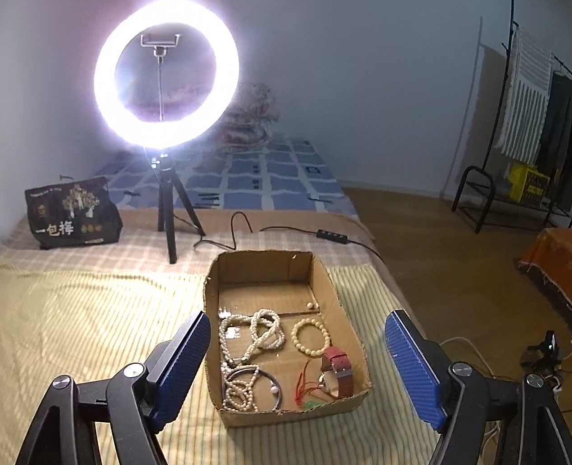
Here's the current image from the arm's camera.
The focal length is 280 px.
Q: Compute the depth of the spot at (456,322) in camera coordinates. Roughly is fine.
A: 34 inches.
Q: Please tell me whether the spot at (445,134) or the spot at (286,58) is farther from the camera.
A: The spot at (445,134).
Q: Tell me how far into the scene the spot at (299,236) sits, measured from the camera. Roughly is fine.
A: 24 inches.
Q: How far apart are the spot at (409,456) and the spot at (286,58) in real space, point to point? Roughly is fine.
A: 70 inches.
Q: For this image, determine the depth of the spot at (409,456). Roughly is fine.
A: 8 inches.
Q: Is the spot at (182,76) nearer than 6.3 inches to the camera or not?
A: Nope.
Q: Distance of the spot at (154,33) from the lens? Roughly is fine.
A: 13 inches.
